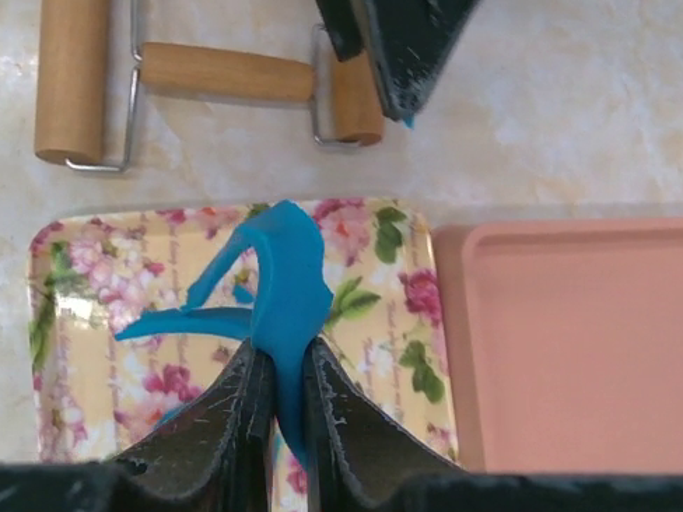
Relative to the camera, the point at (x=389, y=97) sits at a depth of 0.219 meters.
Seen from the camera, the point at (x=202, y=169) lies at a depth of 0.324 meters.
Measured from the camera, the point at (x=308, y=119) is 0.348 meters away.
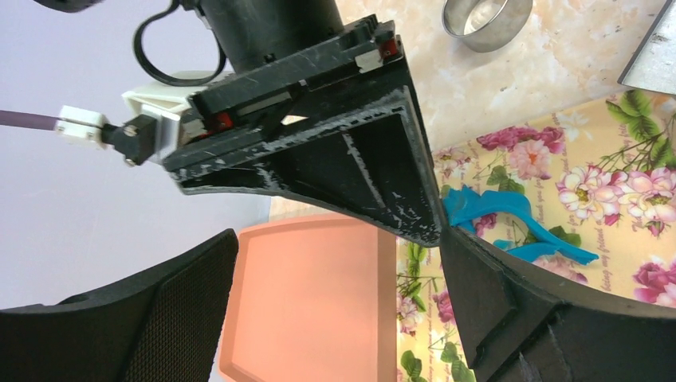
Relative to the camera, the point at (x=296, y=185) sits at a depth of 0.149 meters.
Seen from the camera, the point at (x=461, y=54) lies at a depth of 0.341 meters.
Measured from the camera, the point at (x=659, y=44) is 0.195 meters away.
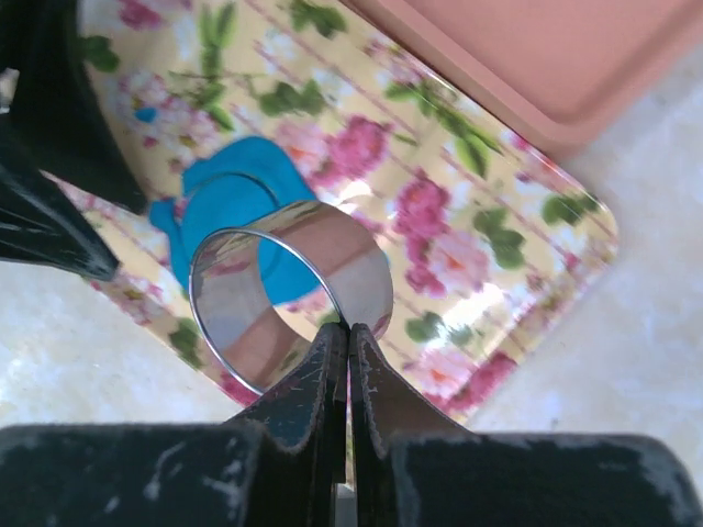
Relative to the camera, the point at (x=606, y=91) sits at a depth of 0.217 meters.
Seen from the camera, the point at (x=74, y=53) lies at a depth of 0.223 meters.
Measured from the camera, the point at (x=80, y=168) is 0.260 meters away.
